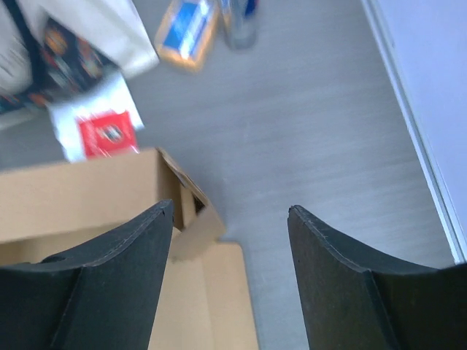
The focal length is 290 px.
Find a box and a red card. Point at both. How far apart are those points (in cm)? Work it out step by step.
Box: pixel (57, 205), depth ≈ 22.6 cm
Red card: pixel (107, 133), depth ≈ 42.5 cm
Offset in the image plane ≈ 10.0 cm
Depth offset = 42.5 - 22.6 = 19.9 cm
Distance = √(offset in the image plane² + depth offset²) = √(10.0² + 19.9²) = 22.3 cm
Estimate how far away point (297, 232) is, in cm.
12.9
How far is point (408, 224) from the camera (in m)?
0.390
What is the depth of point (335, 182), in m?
0.405
